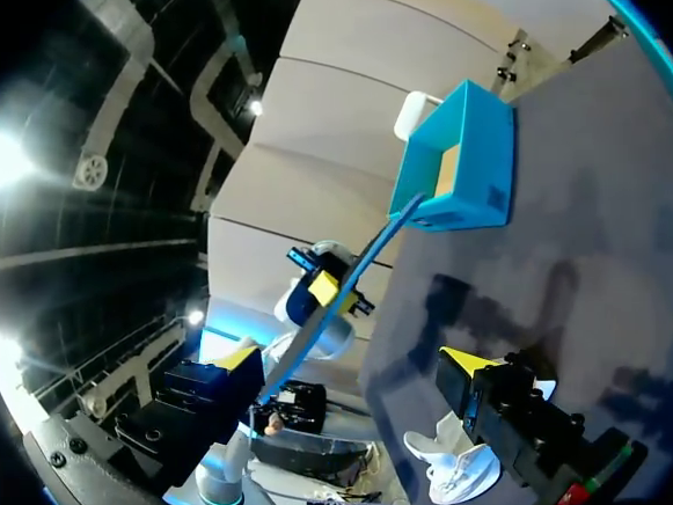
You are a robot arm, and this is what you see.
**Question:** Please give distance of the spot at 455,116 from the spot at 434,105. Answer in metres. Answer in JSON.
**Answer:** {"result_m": 1.53}

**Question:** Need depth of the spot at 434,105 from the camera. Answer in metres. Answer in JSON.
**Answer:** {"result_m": 1.67}

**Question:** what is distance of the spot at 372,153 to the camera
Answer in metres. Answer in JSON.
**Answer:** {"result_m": 1.86}

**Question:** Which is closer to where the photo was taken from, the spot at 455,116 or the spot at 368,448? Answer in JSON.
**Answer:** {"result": "spot at 455,116"}

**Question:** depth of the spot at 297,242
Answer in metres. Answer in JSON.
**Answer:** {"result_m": 1.67}

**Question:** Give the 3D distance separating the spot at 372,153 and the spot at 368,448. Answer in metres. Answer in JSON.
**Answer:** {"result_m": 2.93}

